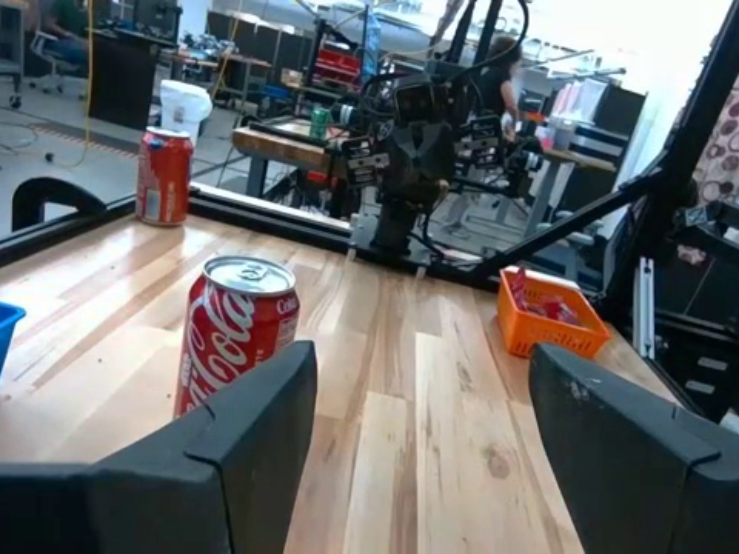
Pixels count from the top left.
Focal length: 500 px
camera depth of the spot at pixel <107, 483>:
3.7 cm
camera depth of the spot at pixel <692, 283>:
284.8 cm
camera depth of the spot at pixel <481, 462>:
38.2 cm
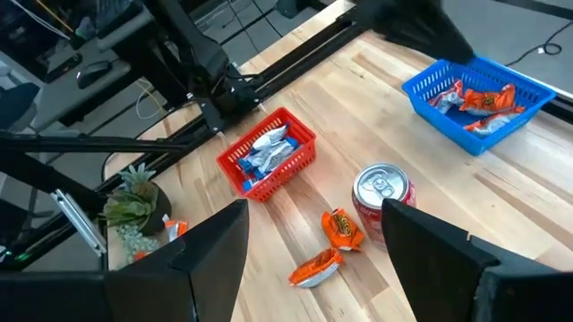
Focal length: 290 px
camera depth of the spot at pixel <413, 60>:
55.4 cm
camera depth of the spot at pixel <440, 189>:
39.8 cm
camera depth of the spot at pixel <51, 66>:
122.8 cm
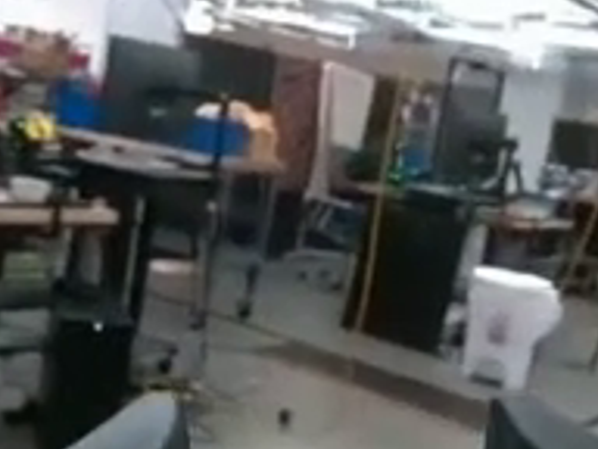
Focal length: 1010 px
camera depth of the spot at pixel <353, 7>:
590.6 cm
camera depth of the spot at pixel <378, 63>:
594.5 cm
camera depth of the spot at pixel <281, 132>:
597.4 cm
